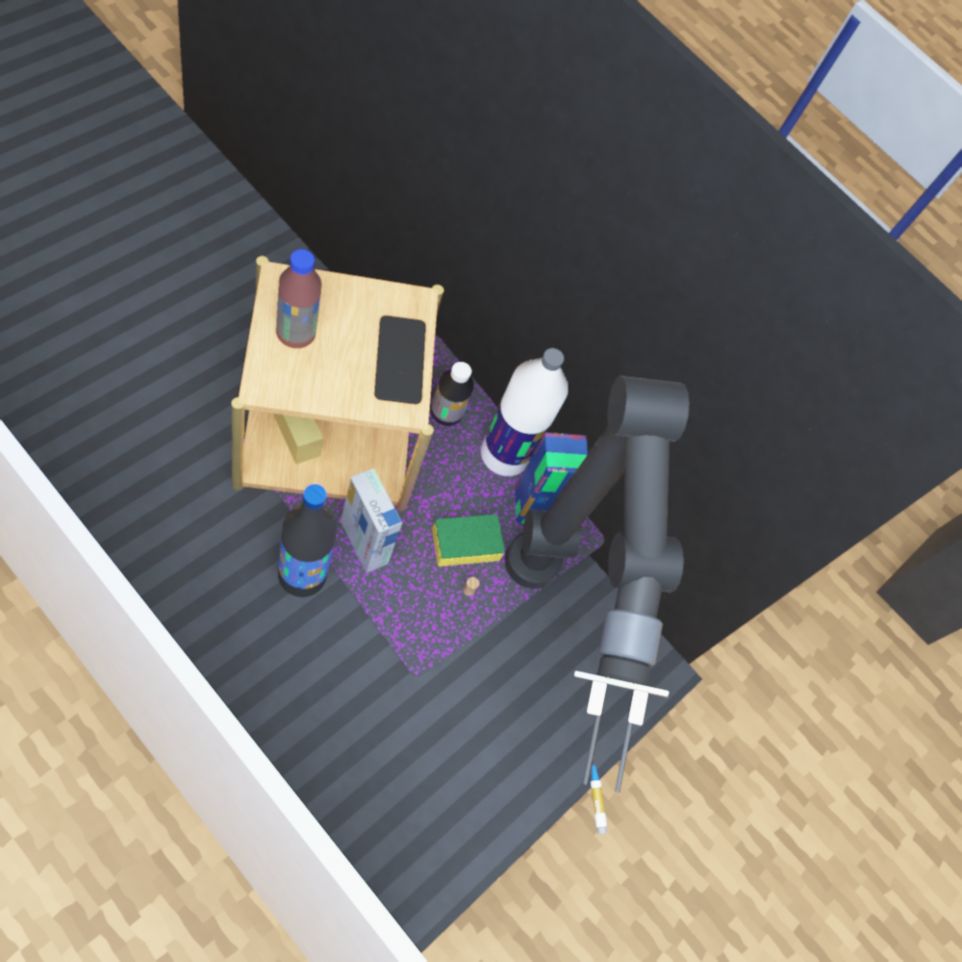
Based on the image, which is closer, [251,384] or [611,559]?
[611,559]

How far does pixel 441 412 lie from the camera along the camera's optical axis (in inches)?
69.59

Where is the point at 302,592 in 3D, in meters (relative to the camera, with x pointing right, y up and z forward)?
(-0.274, -0.170, 1.597)

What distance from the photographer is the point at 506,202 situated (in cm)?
197.6

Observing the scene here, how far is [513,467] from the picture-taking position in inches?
69.06

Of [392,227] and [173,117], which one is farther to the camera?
[392,227]

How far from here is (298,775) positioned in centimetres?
150.2

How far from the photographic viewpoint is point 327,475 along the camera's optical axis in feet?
5.57

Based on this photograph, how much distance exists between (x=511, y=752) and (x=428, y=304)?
691 millimetres

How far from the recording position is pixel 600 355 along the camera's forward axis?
2.02m

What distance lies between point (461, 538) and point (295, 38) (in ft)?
3.99

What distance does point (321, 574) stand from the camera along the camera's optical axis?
1.56 m

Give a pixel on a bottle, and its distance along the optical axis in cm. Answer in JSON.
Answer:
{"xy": [298, 301], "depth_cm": 139.3}

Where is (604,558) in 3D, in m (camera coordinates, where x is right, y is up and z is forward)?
(0.291, -0.182, 2.450)

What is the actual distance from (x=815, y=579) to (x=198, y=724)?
6.071 feet

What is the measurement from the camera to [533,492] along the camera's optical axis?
1649 mm

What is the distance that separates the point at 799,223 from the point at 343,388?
2.272ft

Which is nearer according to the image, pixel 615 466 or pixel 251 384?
pixel 615 466

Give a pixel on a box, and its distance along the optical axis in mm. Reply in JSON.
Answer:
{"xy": [370, 519], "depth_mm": 1521}
